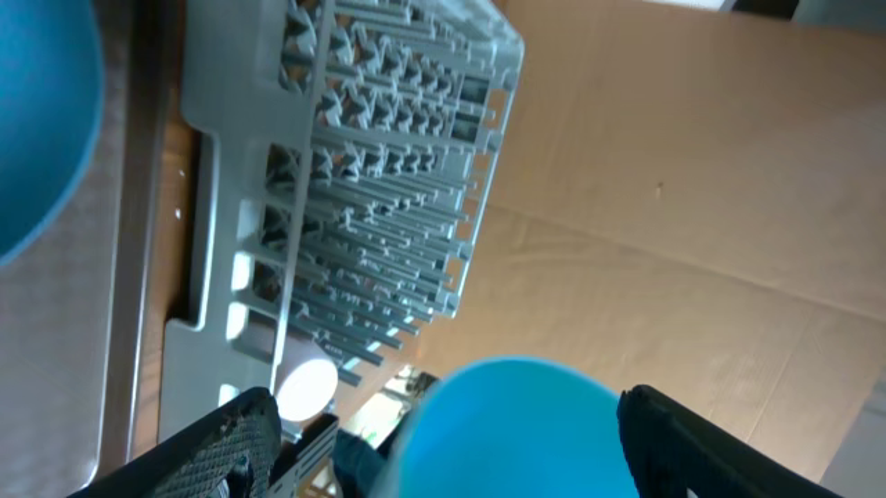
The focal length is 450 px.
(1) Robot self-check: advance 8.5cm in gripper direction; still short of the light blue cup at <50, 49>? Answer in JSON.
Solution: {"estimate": true}
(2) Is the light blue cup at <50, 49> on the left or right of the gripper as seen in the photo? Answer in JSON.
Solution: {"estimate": "left"}
